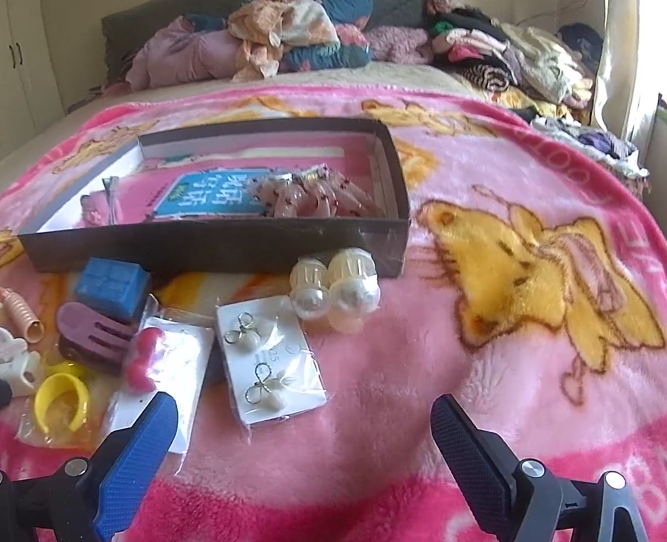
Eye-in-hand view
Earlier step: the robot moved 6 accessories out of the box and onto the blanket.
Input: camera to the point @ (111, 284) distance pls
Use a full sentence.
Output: Along the camera's viewing axis, the point @ (111, 284) is 0.165 meters out.
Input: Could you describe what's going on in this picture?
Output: A two-jawed gripper faces a bed covered with a fluffy pink blanket that has yellow cartoon animals on it. An open dark box with a pink interior sits on the blanket, with small accessories such as carded earrings and a purple clip in front of it. Piles of clothes and bedding lie at the back.
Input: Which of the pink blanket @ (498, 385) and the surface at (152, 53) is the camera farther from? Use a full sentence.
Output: Measured from the camera, the farther of the pink blanket @ (498, 385) and the surface at (152, 53) is the surface at (152, 53).
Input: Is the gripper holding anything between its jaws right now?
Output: No, there is nothing between its jaws.
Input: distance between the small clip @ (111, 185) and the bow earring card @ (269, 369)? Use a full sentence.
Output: The Euclidean distance from the small clip @ (111, 185) to the bow earring card @ (269, 369) measures 0.218 meters.
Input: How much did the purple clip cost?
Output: Can't tell from the photo.
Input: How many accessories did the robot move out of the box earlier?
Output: It moved 6 accessories out of the box.
